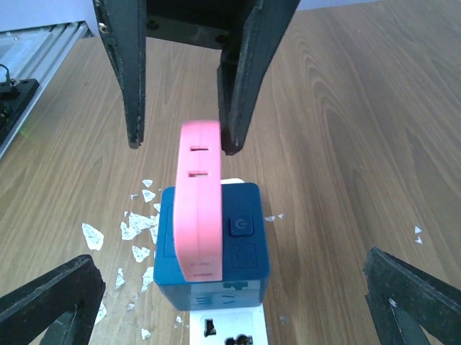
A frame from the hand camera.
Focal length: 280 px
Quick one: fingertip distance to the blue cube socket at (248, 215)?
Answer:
0.063 m
